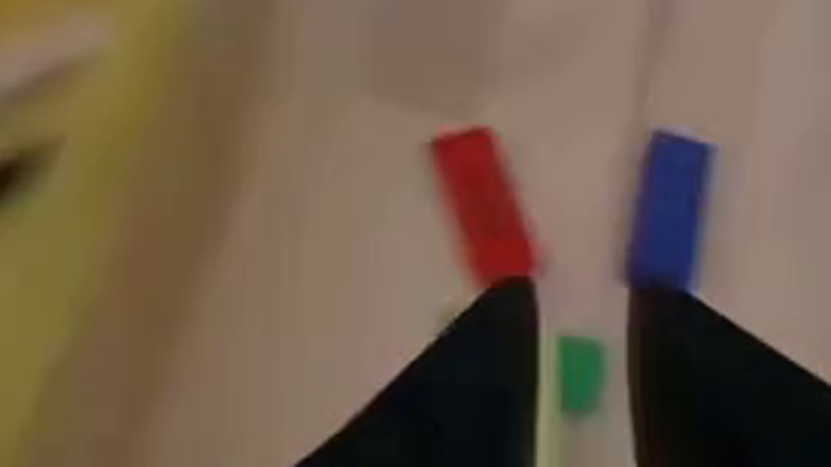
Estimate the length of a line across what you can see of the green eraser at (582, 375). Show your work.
Physical span: about 2.2 cm
Edges: (582, 338), (582, 416)
Span in the image = 416 - 338 = 78 px
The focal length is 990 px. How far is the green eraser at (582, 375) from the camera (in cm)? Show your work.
Distance from the camera = focal length * physical span / span in the image = 990 * 2.2 / 78 = 27.9 cm
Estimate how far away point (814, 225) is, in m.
0.319
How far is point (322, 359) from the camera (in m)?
0.278
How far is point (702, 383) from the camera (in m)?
0.079
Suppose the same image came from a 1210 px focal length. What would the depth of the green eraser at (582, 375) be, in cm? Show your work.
Distance from the camera = focal length * physical span / span in the image = 1210 * 2.2 / 78 = 34.1 cm
